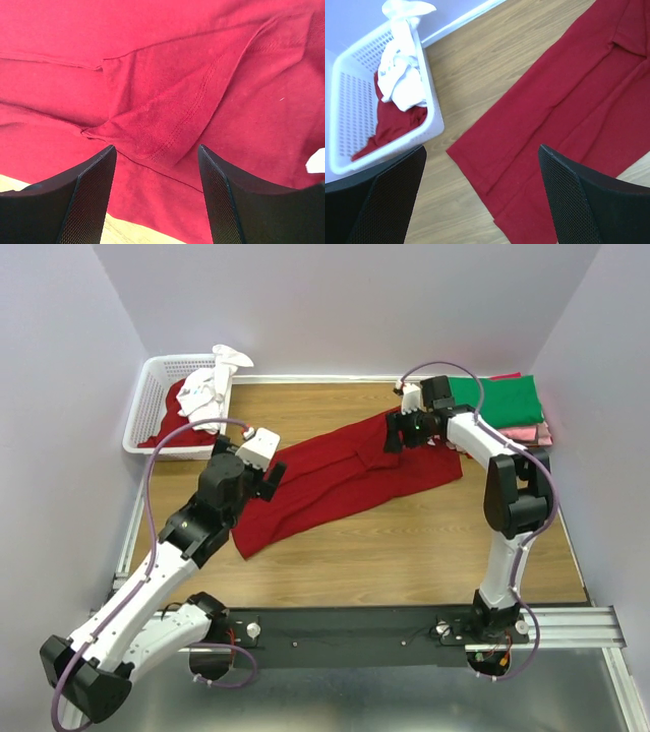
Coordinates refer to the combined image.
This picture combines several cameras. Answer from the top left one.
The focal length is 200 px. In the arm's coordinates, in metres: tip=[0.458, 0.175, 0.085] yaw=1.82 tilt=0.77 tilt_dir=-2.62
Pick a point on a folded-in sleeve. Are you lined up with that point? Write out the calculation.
Folded-in sleeve: pixel (173, 102)
Where the gripper would land if it went straight down: (171, 134)
Offset right in the picture ≈ 0.001 m
Offset up in the picture ≈ 0.033 m
Picture right, in the arm's axes = (cos(yaw), sin(yaw)) = (cos(1.82), sin(1.82)) = (-0.247, 0.969)
Picture up, in the arm's axes = (-sin(yaw), cos(yaw)) = (-0.969, -0.247)
Move = offset right × picture right + offset up × picture up = 0.001 × (-0.247, 0.969) + 0.033 × (-0.969, -0.247) = (-0.032, -0.007) m
Target = tip + move = (0.458, 0.175) + (-0.032, -0.007) = (0.426, 0.168) m
Distance to move = √((-0.032)² + (-0.007)²) = 0.033 m
Lined up (within 0.02 m)? 0.033 ≥ 0.02, so no
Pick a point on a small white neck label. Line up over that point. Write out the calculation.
Small white neck label: pixel (315, 161)
Where the gripper would land if it went straight down: (171, 134)
Offset right in the picture ≈ 0.127 m
Offset up in the picture ≈ -0.018 m
Picture right, in the arm's axes = (cos(yaw), sin(yaw)) = (cos(1.82), sin(1.82)) = (-0.247, 0.969)
Picture up, in the arm's axes = (-sin(yaw), cos(yaw)) = (-0.969, -0.247)
Move = offset right × picture right + offset up × picture up = 0.127 × (-0.247, 0.969) + (-0.018) × (-0.969, -0.247) = (-0.014, 0.128) m
Target = tip + move = (0.458, 0.175) + (-0.014, 0.128) = (0.444, 0.303) m
Distance to move = √((-0.014)² + 0.128²) = 0.129 m
Lined up to begin with (within 0.02 m)? 0.129 ≥ 0.02, so no
